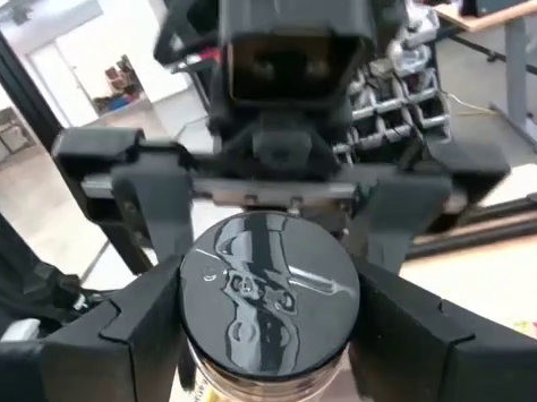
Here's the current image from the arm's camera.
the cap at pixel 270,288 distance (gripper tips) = 0.9 inches
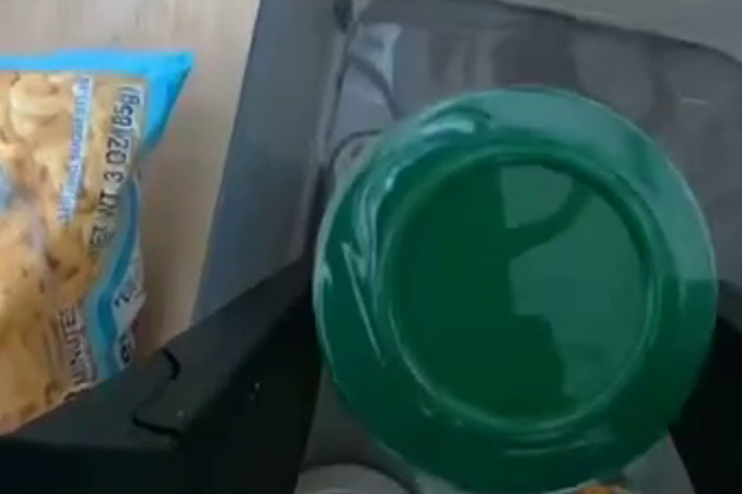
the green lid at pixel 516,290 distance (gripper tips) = 1.4 inches
